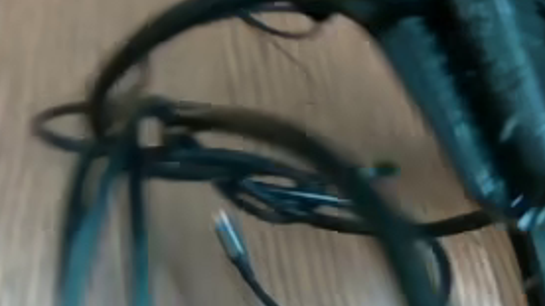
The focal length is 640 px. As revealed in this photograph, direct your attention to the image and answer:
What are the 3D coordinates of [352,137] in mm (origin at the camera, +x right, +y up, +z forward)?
(59, 11, 480)

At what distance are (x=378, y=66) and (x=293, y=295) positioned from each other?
0.211 m

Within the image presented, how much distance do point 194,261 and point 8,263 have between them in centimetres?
10.9

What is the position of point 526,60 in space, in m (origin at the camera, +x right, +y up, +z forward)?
(0.036, 0.013, 0.091)

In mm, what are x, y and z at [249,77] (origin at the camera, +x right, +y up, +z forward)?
(-17, 55, 486)

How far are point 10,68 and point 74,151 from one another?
77mm

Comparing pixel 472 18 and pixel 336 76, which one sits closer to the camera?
pixel 472 18

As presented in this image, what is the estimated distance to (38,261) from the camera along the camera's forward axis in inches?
14.88

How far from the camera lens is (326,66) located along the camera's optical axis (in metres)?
0.510

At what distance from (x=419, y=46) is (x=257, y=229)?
32.9cm

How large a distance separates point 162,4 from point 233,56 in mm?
68

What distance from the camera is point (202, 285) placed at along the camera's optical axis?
1.293 feet

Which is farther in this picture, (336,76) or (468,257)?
(336,76)

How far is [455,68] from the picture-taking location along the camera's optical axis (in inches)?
3.95

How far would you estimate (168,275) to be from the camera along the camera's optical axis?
0.392 m

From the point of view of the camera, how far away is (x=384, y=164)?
47.3 cm

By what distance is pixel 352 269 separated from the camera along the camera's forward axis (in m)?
0.424

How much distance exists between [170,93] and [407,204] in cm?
18.7

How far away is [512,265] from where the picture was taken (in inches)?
17.86

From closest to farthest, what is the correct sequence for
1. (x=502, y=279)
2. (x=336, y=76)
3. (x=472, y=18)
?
(x=472, y=18) → (x=502, y=279) → (x=336, y=76)

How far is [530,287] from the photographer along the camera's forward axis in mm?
443

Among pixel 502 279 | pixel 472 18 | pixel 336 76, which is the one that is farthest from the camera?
pixel 336 76
